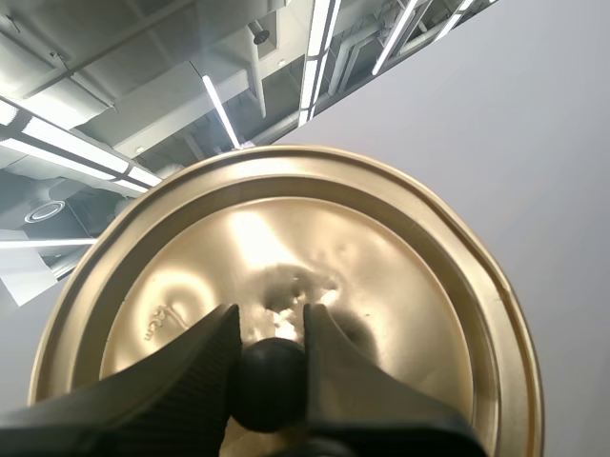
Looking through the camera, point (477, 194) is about 370 millimeters away.
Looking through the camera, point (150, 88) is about 2113 millimeters away.
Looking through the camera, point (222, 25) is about 2007 millimeters away.
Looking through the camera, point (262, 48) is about 2394 millimeters away.
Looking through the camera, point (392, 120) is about 406 millimeters away.
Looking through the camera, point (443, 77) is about 423 millimeters away.
